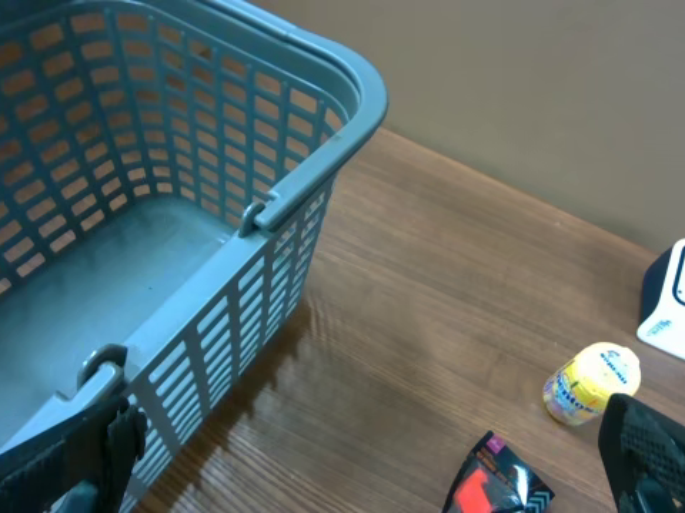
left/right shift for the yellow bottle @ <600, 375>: 215mm to the right
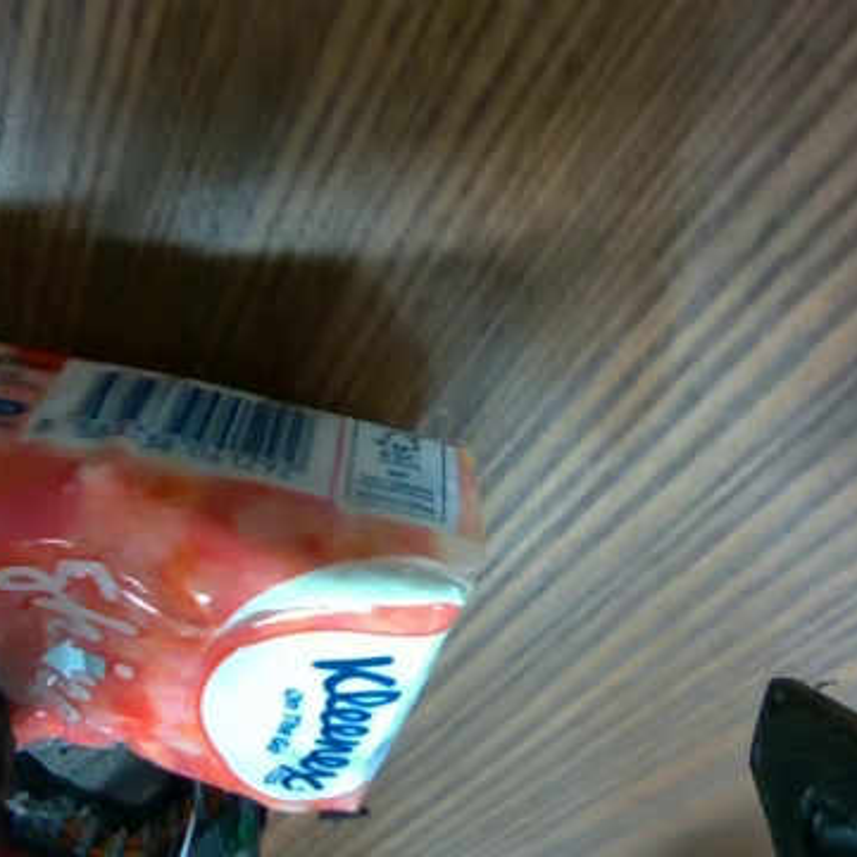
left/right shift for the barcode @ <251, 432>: 15mm to the left
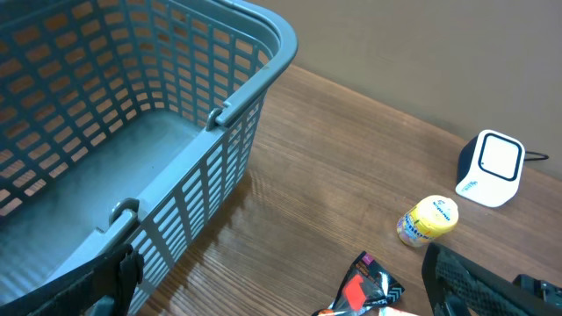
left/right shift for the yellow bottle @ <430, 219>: 224mm to the right
